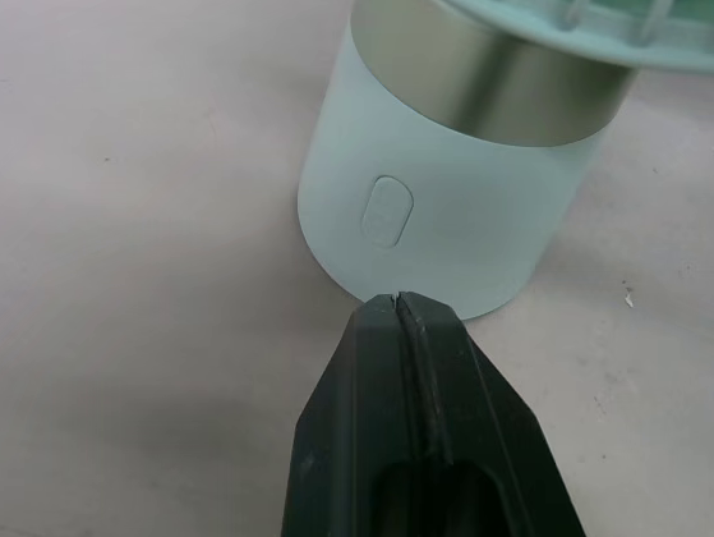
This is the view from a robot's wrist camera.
Question: Tell me how far into the scene the power button sits, measured from the camera. Measure in inches.
Answer: 4.7

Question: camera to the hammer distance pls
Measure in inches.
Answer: Not in frame

